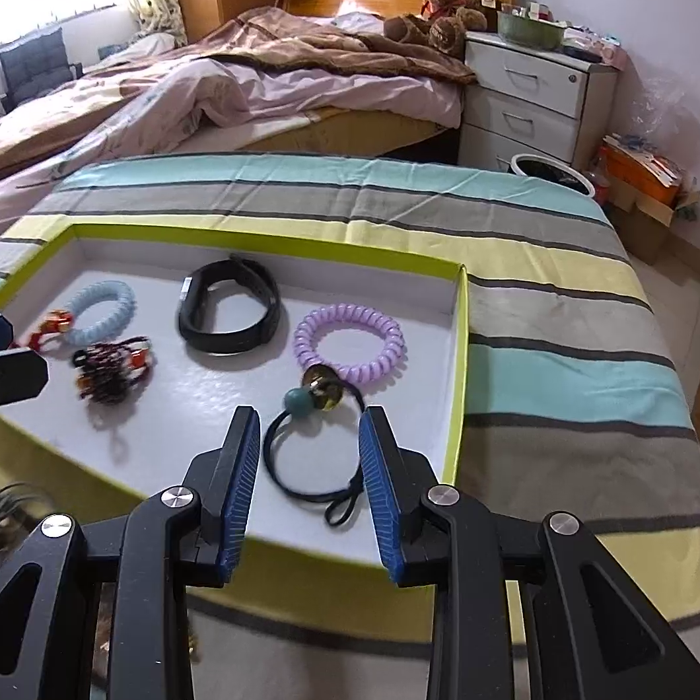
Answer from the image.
- camera proximity the black wristband at (251, 275) vs the striped bedsheet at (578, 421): the striped bedsheet
- width of the black wristband at (251, 275): 2 inches
- straight-line distance the striped bedsheet at (578, 421) to the black wristband at (251, 275): 7 inches
